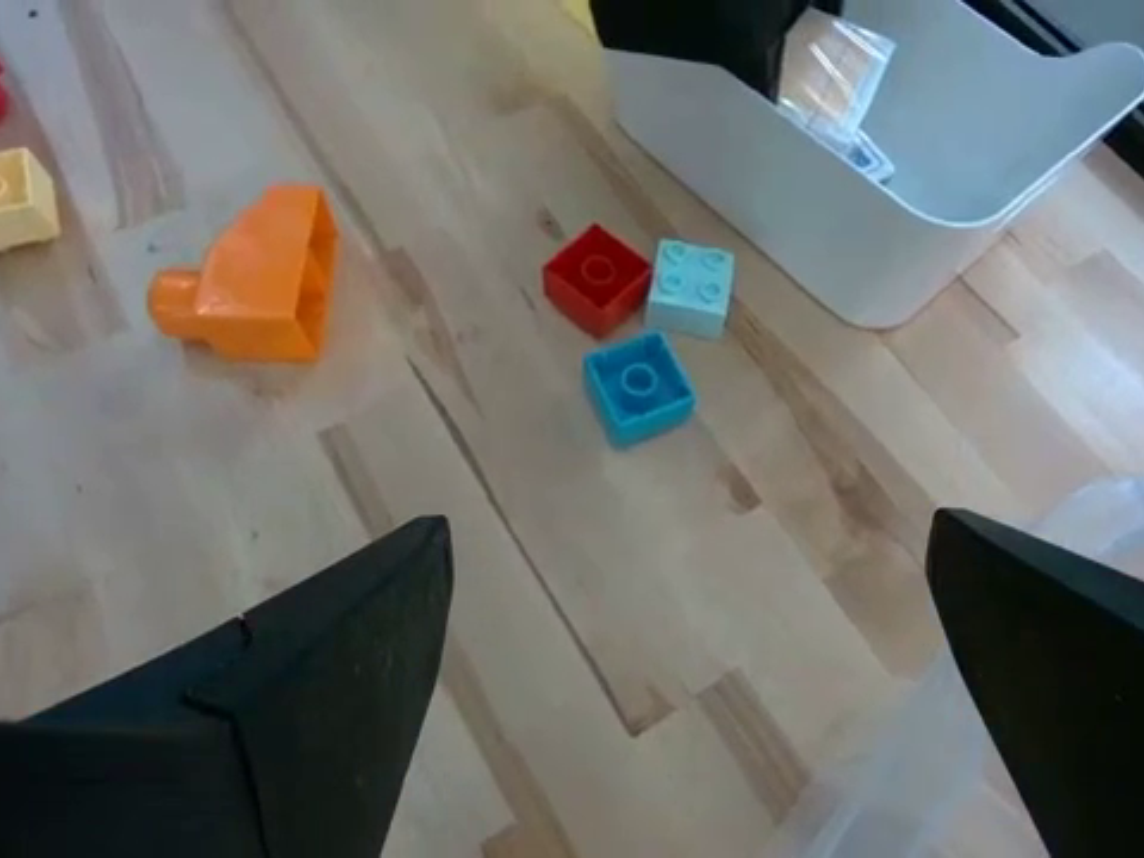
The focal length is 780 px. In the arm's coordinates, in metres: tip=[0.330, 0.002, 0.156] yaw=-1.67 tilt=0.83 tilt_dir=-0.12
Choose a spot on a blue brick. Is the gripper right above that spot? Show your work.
Blue brick: at (635, 377)
Going straight down, the gripper lands at: (656, 708)
Offset right in the picture ≈ -0.007 m
Offset up in the picture ≈ 0.115 m
Picture right, in the arm's axes = (cos(yaw), sin(yaw)) = (cos(-1.67), sin(-1.67)) = (-0.099, -0.995)
Picture up, in the arm's axes = (-sin(yaw), cos(yaw)) = (0.995, -0.099)
Move = offset right * picture right + offset up * picture up = -0.007 * (-0.099, -0.995) + 0.115 * (0.995, -0.099) = (0.115, -0.004) m
Goal = tip + move = (0.330, 0.002) + (0.115, -0.004) = (0.445, -0.002) m
Distance to move = sqrt(0.115^2 + (-0.004)^2) = 0.115 m
Lined up (within 0.02 m)? 0.115 >= 0.02, so no
